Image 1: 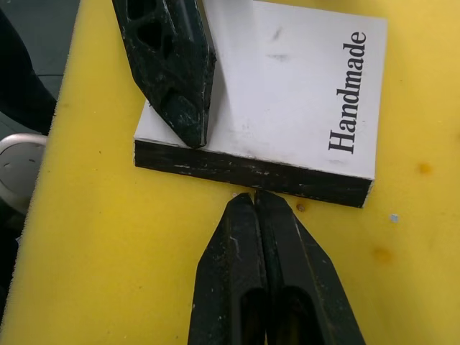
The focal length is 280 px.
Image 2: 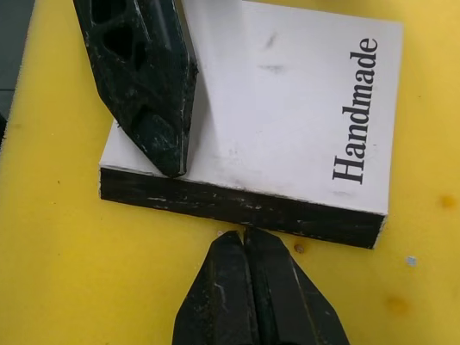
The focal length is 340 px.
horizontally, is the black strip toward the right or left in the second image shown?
right
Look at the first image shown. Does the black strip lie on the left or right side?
right
